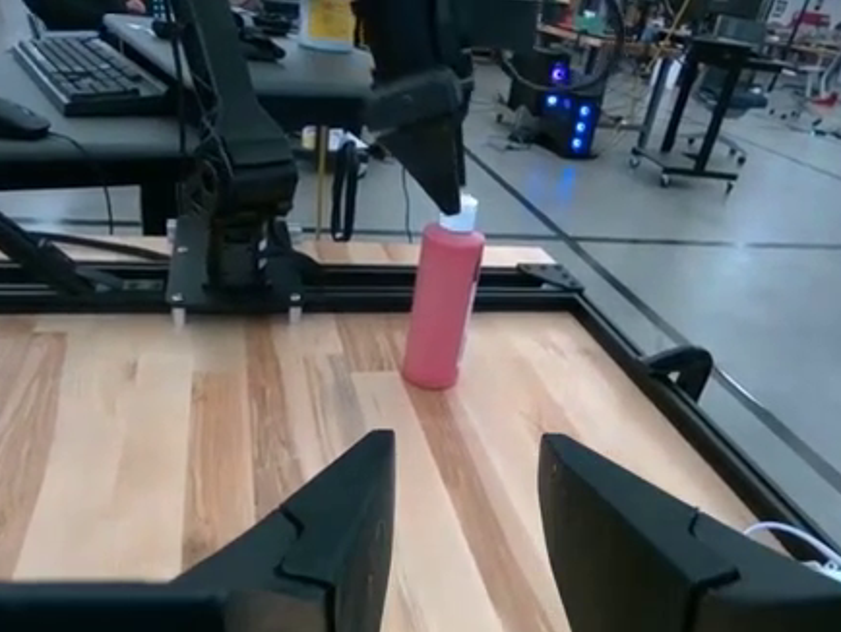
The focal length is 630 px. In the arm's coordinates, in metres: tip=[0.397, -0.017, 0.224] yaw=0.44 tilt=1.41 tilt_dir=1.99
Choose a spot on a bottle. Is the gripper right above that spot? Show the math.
Bottle: pixel (450, 266)
Spot straight below the gripper: below the image
Offset right in the image ~ 0.034 m
Offset up in the image ~ 0.371 m
Image right, in the arm's axes = (cos(yaw), sin(yaw)) = (cos(0.44), sin(0.44)) = (0.905, 0.426)
Image up, in the arm's axes = (-sin(yaw), cos(yaw)) = (-0.426, 0.905)
Move = offset right * image right + offset up * image up = 0.034 * (0.905, 0.426) + 0.371 * (-0.426, 0.905) = (-0.127, 0.350) m
New position = tip + move = (0.397, -0.017) + (-0.127, 0.350) = (0.270, 0.333) m
Distance to move = sqrt((-0.127)**2 + 0.350**2) = 0.372 m
Lined up (within 0.02 m)? 0.372 >= 0.02, so no
